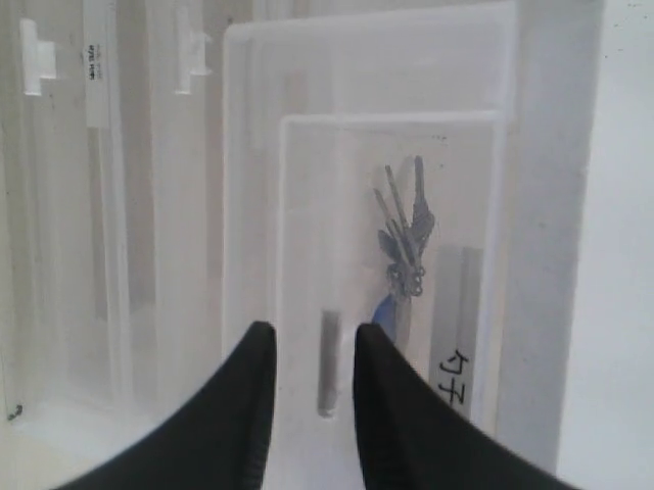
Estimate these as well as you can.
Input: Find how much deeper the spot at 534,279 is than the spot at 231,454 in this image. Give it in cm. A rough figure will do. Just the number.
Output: 7
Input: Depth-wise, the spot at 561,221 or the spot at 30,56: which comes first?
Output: spot at 561,221
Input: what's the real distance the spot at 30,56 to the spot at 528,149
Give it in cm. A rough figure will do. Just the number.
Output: 20
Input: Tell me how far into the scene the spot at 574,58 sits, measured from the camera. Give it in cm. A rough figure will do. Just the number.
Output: 13
